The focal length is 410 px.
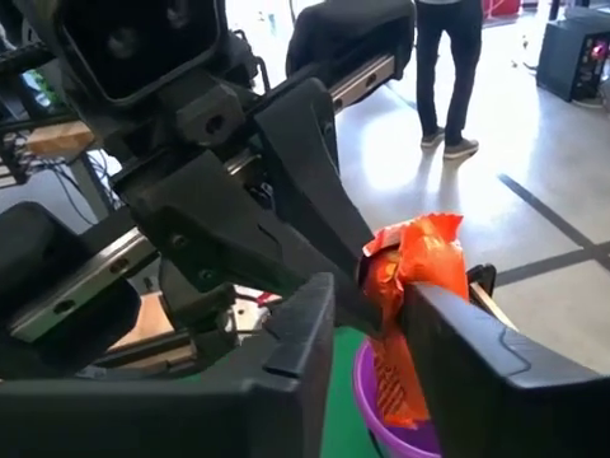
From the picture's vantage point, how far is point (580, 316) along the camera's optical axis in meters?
1.523

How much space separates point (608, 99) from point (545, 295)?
229.5 cm

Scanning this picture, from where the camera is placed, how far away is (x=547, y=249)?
183.9cm

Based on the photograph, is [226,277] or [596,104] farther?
[596,104]

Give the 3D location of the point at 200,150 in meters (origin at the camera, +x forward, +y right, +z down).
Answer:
(0.141, -0.034, -0.026)

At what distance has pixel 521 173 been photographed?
2.383 metres

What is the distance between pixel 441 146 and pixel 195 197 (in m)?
2.878

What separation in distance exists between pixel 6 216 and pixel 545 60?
4.077m

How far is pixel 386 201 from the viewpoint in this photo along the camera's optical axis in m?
2.321

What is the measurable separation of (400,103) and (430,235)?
3627 millimetres

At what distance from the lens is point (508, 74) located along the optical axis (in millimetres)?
3697

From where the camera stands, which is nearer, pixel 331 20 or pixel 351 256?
pixel 351 256

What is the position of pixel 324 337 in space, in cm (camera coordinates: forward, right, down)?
(8.0, 0.4, 2.1)

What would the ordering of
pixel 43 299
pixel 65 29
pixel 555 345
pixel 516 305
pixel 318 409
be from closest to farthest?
1. pixel 318 409
2. pixel 65 29
3. pixel 43 299
4. pixel 555 345
5. pixel 516 305

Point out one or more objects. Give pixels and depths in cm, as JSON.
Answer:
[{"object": "orange-red candy packet", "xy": [413, 260], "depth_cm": 10.3}, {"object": "person", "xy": [463, 64], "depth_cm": 226.0}]

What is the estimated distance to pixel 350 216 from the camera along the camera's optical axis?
0.128m

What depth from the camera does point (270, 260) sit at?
0.123m

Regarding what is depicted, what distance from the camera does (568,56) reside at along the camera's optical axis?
3.056 metres
